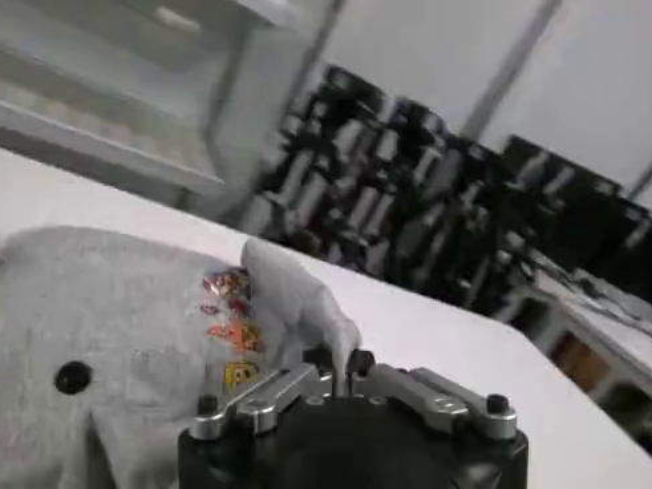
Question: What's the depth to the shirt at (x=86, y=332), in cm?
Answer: Around 26.1 centimetres

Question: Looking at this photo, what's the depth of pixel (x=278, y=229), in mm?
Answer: Around 1144 millimetres

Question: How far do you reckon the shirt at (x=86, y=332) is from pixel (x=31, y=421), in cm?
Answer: Around 6.1 centimetres

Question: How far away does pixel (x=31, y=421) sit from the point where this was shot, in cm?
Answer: Around 21.1 centimetres

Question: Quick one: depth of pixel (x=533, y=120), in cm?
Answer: Around 199.9 centimetres

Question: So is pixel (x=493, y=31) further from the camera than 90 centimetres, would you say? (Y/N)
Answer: Y

